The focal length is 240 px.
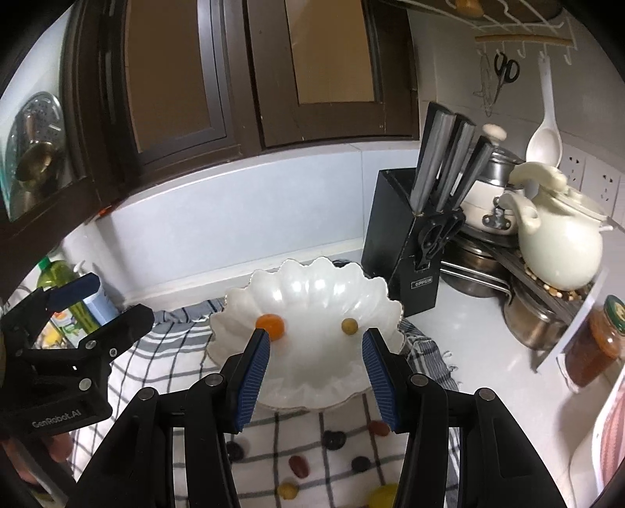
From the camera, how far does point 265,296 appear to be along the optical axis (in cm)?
42.6

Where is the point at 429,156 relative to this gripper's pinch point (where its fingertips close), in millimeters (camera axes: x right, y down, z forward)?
(114, -152, 78)

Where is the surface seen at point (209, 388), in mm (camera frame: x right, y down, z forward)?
(-37, 41, 70)

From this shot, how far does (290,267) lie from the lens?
442 mm

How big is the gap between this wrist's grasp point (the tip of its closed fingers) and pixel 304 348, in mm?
247

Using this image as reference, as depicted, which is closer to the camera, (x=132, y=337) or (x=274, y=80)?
(x=132, y=337)

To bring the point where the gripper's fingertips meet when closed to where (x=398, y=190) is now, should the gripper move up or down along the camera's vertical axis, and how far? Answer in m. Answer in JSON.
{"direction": "up", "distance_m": 0.139}

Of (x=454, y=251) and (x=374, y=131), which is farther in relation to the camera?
(x=374, y=131)

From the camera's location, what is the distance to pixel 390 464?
0.670 ft

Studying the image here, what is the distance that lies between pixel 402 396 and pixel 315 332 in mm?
320

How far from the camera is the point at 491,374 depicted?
27.0 cm

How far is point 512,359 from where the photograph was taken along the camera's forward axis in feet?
0.911

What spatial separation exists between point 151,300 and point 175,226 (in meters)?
0.192

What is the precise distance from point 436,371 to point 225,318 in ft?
1.095

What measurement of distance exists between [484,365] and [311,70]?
24.07 inches

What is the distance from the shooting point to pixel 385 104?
0.417 metres

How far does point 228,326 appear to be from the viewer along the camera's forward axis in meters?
0.360

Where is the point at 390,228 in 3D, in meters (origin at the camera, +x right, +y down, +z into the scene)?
(0.108, -0.059, 0.338)

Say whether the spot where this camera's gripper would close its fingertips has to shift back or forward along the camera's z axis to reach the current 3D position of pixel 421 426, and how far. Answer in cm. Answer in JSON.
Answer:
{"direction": "back", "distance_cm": 7.6}

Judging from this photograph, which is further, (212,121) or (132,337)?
(212,121)

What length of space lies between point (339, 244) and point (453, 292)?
26.0cm

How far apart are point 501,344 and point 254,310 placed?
440 mm

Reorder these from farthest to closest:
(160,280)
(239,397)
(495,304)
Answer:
(160,280)
(495,304)
(239,397)

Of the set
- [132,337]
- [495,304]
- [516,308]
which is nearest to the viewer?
[132,337]

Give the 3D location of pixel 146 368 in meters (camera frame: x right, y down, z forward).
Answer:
(-0.316, 0.185, 0.338)

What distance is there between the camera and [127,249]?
0.383 metres

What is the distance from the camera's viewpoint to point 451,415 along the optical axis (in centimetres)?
6.1
